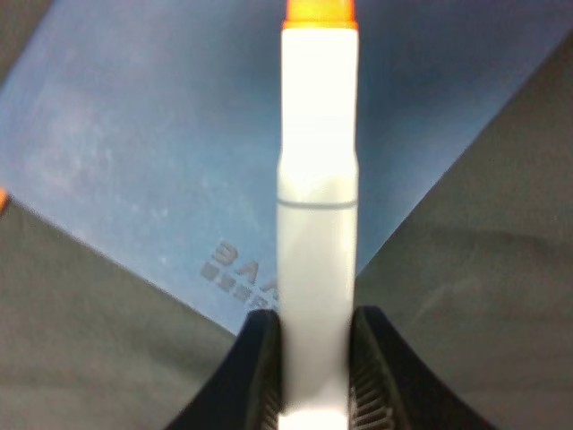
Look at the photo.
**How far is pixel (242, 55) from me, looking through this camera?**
0.192 m.

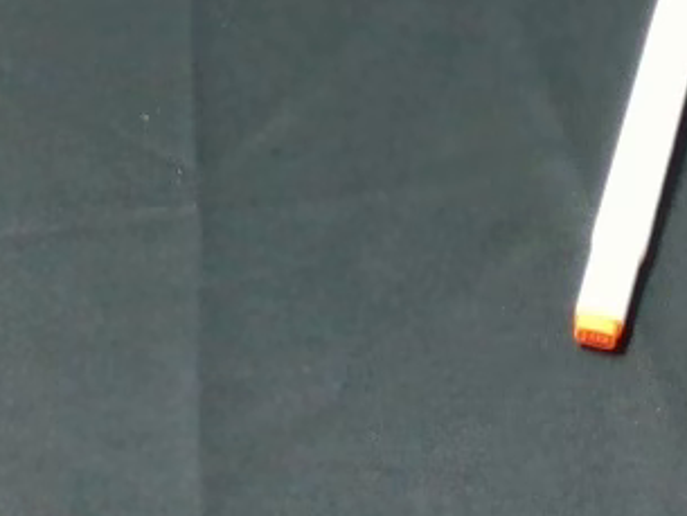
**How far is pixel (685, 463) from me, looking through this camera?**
0.353 m.

